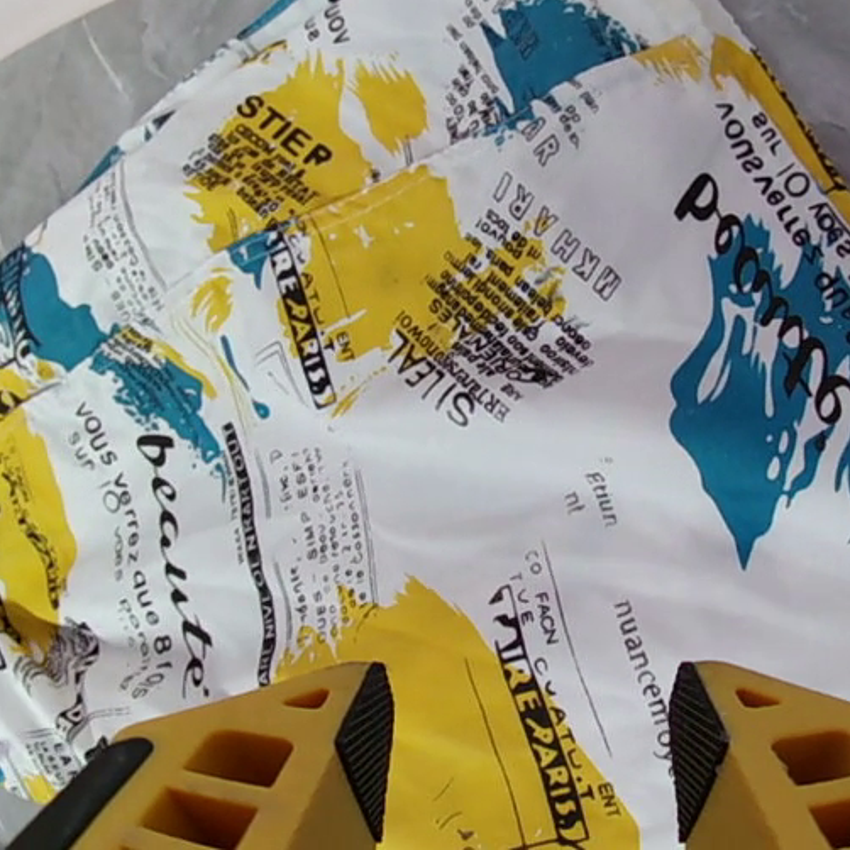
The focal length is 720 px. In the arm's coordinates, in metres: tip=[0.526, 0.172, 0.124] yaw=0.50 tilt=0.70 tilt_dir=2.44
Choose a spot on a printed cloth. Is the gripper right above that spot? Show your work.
Printed cloth: at (486, 354)
Going straight down, the gripper lands at: (641, 586)
Error right in the picture ≈ -0.041 m
Error up in the picture ≈ 0.063 m
Picture right, in the arm's axes = (cos(yaw), sin(yaw)) = (cos(0.50), sin(0.50)) = (0.878, 0.479)
Picture up, in the arm's axes = (-sin(yaw), cos(yaw)) = (-0.479, 0.878)
Move = error right * picture right + error up * picture up = -0.041 * (0.878, 0.479) + 0.063 * (-0.479, 0.878) = (-0.066, 0.036) m
Goal = tip + move = (0.526, 0.172) + (-0.066, 0.036) = (0.460, 0.208) m
Distance to move = sqrt((-0.066)^2 + 0.036^2) = 0.075 m
Lined up (within 0.02 m)? 0.075 >= 0.02, so no
